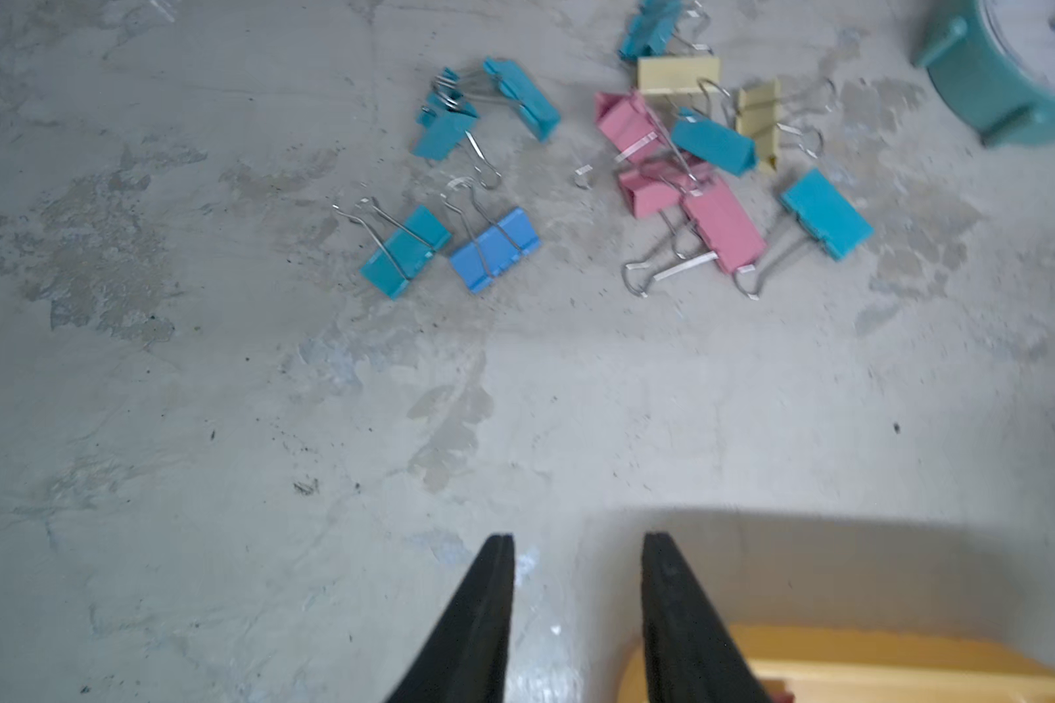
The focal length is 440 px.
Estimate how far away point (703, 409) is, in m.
0.252
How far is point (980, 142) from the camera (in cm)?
29.1
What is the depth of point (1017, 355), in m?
0.264
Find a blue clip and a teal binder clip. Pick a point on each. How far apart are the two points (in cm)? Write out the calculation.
Blue clip: pixel (701, 137), depth ~ 25.4 cm
Teal binder clip: pixel (399, 260), depth ~ 25.6 cm
Gap across the image ~ 18.6 cm
Depth gap = 25.6 - 25.4 = 0.2 cm
Straight-line distance = sqrt(gap across the image**2 + depth gap**2) = sqrt(18.6**2 + 0.2**2) = 18.6 cm
